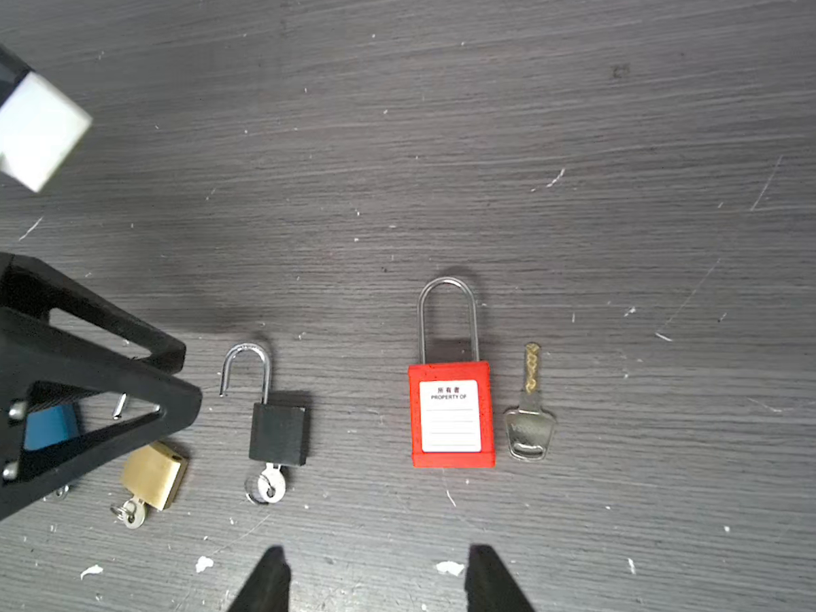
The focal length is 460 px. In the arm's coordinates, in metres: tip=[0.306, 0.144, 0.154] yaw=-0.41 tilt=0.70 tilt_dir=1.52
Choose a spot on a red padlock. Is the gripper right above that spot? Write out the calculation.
Red padlock: pixel (451, 421)
Where the gripper would land: (458, 466)
Offset right in the picture ≈ 0.000 m
Offset up in the picture ≈ 0.021 m
Picture right, in the arm's axes = (cos(yaw), sin(yaw)) = (cos(-0.41), sin(-0.41)) = (0.917, -0.399)
Picture up, in the arm's axes = (-sin(yaw), cos(yaw)) = (0.399, 0.917)
Move = offset right × picture right + offset up × picture up = 0.000 × (0.917, -0.399) + 0.021 × (0.399, 0.917) = (0.008, 0.019) m
Target = tip + move = (0.306, 0.144) + (0.008, 0.019) = (0.314, 0.163) m
Distance to move = √(0.008² + 0.019²) = 0.021 m
Lined up (within 0.02 m)? 0.021 ≥ 0.02, so no
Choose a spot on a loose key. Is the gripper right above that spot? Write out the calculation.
Loose key: pixel (532, 421)
Where the gripper would land: (458, 466)
Offset right in the picture ≈ 0.036 m
Offset up in the picture ≈ 0.020 m
Picture right, in the arm's axes = (cos(yaw), sin(yaw)) = (cos(-0.41), sin(-0.41)) = (0.917, -0.399)
Picture up, in the arm's axes = (-sin(yaw), cos(yaw)) = (0.399, 0.917)
Move = offset right × picture right + offset up × picture up = 0.036 × (0.917, -0.399) + 0.020 × (0.399, 0.917) = (0.041, 0.004) m
Target = tip + move = (0.306, 0.144) + (0.041, 0.004) = (0.347, 0.148) m
Distance to move = √(0.041² + 0.004²) = 0.041 m
Lined up (within 0.02 m)? 0.041 ≥ 0.02, so no
